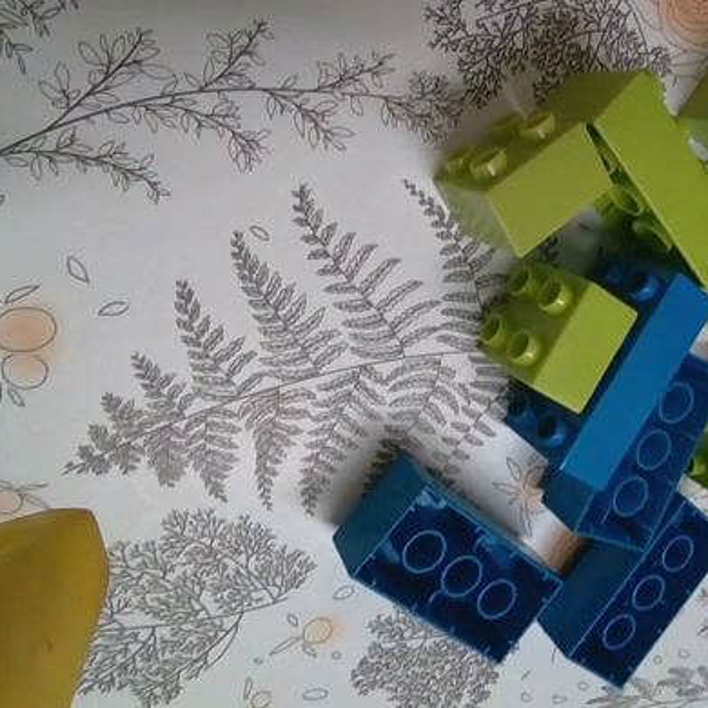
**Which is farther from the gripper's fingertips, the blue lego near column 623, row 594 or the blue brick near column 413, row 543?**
the blue lego

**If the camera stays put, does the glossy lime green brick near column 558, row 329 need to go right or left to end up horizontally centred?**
left

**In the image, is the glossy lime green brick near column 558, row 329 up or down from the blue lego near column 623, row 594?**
up

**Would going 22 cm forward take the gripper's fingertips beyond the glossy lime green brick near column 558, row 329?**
yep

